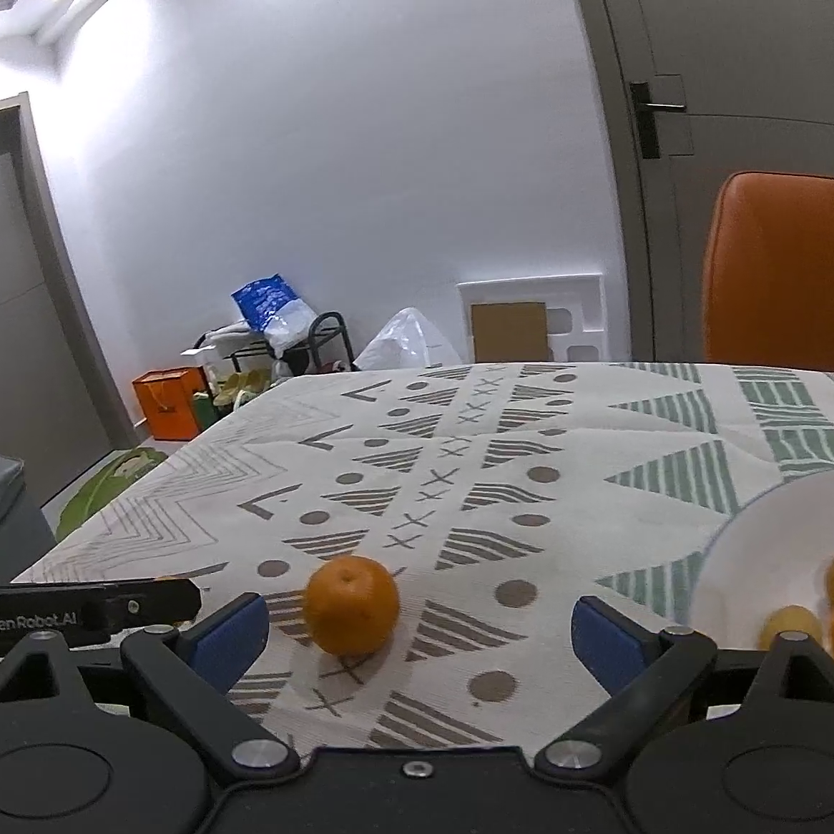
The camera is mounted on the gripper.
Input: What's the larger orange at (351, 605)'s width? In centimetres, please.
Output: The real-world width of the larger orange at (351, 605) is close to 4.2 centimetres.
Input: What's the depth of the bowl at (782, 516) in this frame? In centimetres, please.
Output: The distance from the camera to the bowl at (782, 516) is 18.2 centimetres.
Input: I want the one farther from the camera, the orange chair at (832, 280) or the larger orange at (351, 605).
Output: Of the orange chair at (832, 280) and the larger orange at (351, 605), the one sitting further away is the orange chair.
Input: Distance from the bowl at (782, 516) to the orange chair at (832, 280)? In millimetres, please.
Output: Measured in 3D, the distance from the orange chair at (832, 280) to the bowl at (782, 516) is 527 millimetres.
